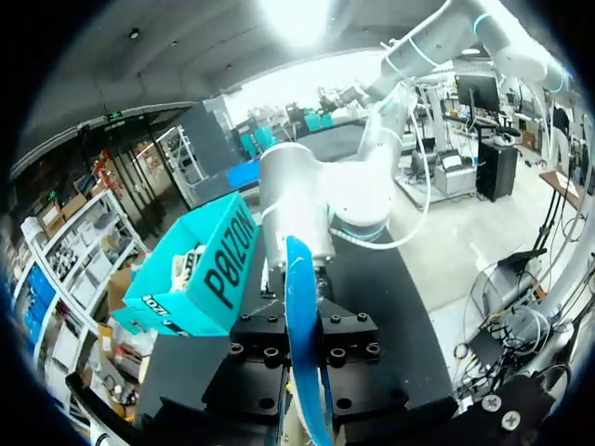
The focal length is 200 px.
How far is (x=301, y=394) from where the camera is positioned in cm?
7.7

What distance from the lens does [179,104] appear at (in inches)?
113.29

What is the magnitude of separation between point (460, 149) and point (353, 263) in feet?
6.823

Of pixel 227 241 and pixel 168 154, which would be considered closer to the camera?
pixel 227 241

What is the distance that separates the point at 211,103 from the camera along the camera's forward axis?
135.0 centimetres

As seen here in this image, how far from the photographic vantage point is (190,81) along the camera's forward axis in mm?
2871

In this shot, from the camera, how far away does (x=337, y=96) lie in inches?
42.63

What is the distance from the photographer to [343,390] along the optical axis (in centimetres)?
5.0

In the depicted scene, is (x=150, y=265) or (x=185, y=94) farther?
(x=185, y=94)

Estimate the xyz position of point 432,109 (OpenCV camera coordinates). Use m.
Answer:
(1.221, -1.119, 1.289)

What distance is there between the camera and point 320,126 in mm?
2337

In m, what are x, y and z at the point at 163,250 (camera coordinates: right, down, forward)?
(-0.452, 0.072, 0.517)

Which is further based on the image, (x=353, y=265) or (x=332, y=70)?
(x=332, y=70)

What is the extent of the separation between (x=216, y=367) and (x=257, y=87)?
15.731 feet

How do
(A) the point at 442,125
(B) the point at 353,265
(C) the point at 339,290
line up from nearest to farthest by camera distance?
1. (C) the point at 339,290
2. (B) the point at 353,265
3. (A) the point at 442,125

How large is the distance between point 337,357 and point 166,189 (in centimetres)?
430.6

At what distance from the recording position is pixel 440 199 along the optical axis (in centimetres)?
143.7

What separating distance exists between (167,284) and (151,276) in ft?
0.216

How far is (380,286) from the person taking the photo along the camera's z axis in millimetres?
349

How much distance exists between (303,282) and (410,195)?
187.6 centimetres

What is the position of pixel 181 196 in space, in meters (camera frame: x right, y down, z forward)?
(-2.438, -0.637, 3.387)

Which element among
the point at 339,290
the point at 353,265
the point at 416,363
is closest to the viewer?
the point at 416,363

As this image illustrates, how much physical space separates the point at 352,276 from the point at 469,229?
4.694 feet
